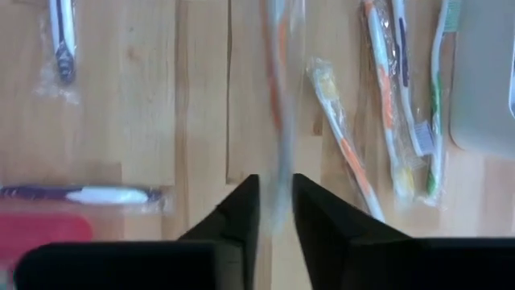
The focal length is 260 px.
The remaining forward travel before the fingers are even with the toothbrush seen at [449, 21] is 16.7 centimeters.
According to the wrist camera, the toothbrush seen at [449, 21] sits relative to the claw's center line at 7.6 centimeters up.
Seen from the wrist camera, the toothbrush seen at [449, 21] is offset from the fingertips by 16.7 centimeters right.
